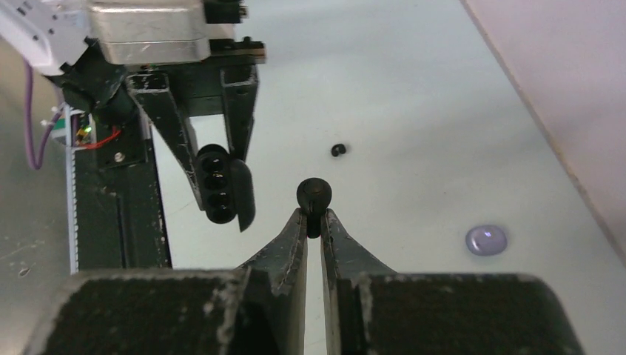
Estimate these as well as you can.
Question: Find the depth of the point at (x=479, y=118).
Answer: 615 mm.

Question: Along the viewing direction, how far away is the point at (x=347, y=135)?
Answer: 574 mm.

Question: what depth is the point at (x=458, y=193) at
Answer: 551 mm.

